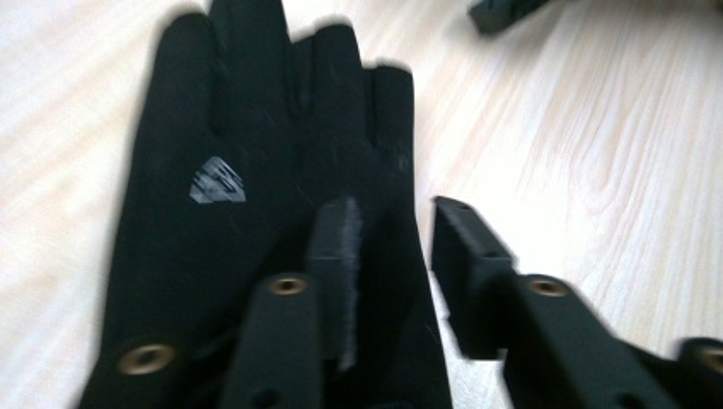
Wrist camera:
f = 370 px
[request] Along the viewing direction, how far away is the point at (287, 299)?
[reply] Approx. 0.066 m
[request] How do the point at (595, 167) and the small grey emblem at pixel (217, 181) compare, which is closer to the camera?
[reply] The small grey emblem at pixel (217, 181)
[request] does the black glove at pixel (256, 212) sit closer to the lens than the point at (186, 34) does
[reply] Yes
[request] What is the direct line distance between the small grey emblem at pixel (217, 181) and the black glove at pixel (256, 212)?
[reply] Approx. 0.019 m
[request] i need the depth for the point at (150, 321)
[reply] Approx. 0.101 m
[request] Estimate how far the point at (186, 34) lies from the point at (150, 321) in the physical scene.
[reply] Approx. 0.125 m
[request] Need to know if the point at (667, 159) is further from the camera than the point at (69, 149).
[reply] Yes
